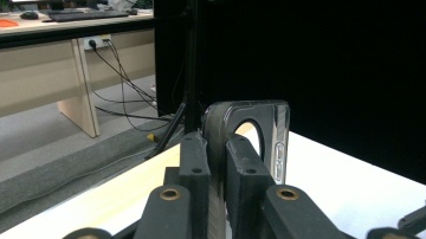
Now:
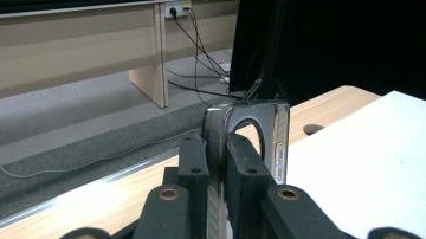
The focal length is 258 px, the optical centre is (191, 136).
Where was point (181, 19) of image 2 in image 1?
[101, 50]
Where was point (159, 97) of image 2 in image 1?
[89, 127]
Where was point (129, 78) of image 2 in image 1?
[58, 109]
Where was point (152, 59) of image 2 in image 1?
[76, 90]
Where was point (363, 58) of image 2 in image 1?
[264, 82]
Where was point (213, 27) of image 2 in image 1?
[133, 56]
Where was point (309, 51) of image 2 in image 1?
[222, 76]
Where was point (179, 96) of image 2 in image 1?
[112, 123]
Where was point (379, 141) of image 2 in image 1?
hidden
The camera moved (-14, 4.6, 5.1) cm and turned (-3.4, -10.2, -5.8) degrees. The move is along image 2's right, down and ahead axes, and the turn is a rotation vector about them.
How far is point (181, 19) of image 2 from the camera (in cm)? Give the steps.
Same point in image 1: (101, 50)
Lens distortion: small
Corrected for the turn = (101, 50) rotated by (3.4, 10.2, 5.8) degrees = (158, 30)
Shift in x = 158 - 181 = -23 px
Pixels from centre = 158 - 191 = -33 px
Depth = (focal length * move right - pixels from centre * move ahead) / shift = (258 * (-14) - (-33) * 5.1) / (-23) = (-3612 - (-168.3)) / (-23) = -3443.7 / (-23) = 149.7 cm
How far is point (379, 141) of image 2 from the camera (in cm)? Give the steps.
Same point in image 1: hidden, so can't triangulate
Depth ≈ 41.5 cm
